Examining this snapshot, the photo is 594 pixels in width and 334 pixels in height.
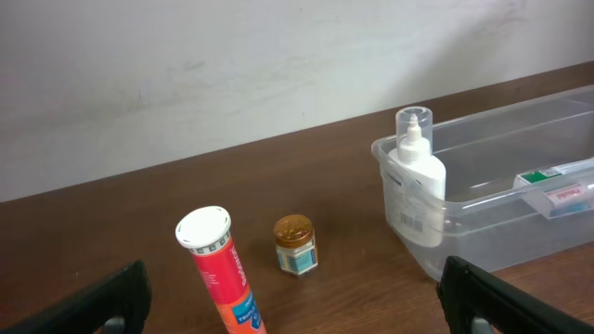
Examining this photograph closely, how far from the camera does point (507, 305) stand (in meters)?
0.07

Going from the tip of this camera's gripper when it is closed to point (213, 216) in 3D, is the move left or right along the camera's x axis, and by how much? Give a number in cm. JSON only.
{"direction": "left", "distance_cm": 5.0}

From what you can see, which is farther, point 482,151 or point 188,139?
point 188,139

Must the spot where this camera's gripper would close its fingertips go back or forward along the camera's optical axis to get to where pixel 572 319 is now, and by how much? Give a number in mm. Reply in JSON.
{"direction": "back", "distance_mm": 36}

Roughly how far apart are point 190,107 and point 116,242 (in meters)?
0.28

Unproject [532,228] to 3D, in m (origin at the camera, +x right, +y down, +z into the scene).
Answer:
(0.194, 0.051, 0.247)

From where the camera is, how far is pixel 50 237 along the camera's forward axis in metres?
0.44

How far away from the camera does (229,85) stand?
568 mm

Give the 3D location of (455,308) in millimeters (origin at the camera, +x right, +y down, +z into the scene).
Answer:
(46, 41, 87)

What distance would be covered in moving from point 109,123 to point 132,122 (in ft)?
0.12

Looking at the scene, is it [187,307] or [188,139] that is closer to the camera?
[187,307]

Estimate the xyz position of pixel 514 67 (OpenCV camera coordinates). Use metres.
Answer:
(0.500, -0.232, 0.688)

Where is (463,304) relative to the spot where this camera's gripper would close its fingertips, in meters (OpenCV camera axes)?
(0.047, 0.004, -0.012)

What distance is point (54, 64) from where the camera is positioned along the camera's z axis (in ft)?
1.61

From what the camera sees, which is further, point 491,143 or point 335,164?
point 335,164

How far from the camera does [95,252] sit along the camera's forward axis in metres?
0.40

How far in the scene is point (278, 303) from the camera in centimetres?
28.2

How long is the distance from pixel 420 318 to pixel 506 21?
0.67m

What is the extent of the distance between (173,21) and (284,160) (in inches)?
11.75

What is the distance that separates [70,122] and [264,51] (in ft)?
1.23

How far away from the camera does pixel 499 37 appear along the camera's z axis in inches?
25.43

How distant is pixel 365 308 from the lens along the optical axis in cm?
26.5

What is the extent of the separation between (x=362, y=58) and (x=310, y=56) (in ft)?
0.35

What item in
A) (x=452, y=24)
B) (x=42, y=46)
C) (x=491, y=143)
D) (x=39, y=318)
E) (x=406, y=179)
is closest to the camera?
(x=39, y=318)

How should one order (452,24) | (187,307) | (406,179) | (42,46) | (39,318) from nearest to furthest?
(39,318) < (406,179) < (187,307) < (42,46) < (452,24)

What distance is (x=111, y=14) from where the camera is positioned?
478 millimetres

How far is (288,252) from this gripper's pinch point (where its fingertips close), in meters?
0.20
